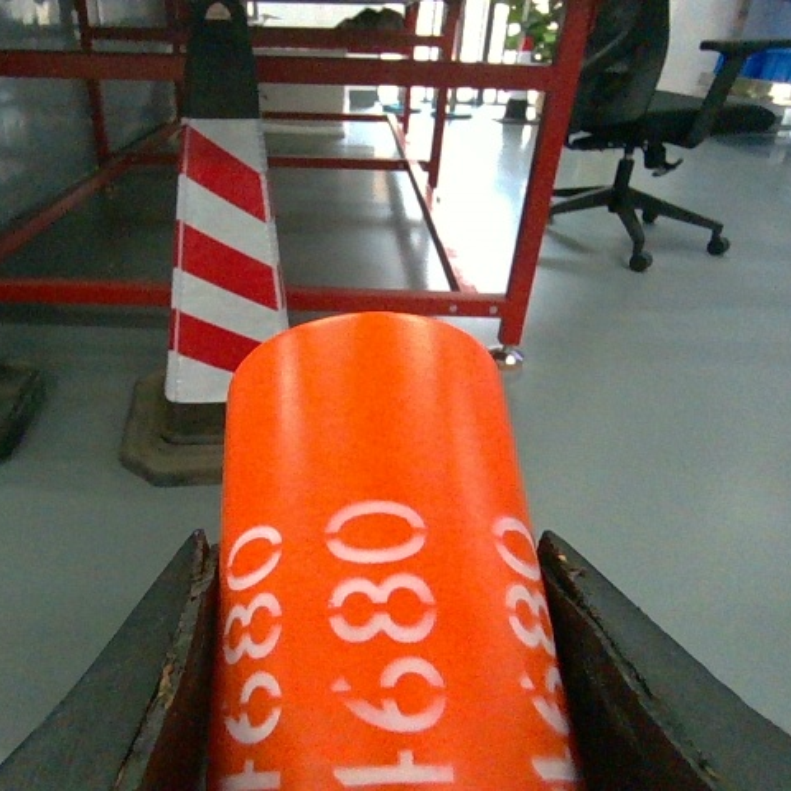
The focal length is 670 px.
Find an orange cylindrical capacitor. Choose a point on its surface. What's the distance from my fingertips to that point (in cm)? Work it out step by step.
Where the fingertips would meet: pixel (373, 560), depth ≈ 10.0 cm
Orange cylindrical capacitor: pixel (379, 575), depth ≈ 7.1 cm
Forward = object depth - fingertip depth = 7.1 - 10.0 = -2.9 cm
Right of the fingertips ≈ -0.2 cm
Down from the fingertips ≈ -0.5 cm
Straight-line distance = sqrt(forward^2 + right^2 + down^2) = sqrt((-2.9)^2 + (-0.2)^2 + (-0.5)^2) = 2.9 cm
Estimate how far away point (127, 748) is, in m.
0.061
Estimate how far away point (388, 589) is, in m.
0.071
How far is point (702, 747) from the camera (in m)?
0.061
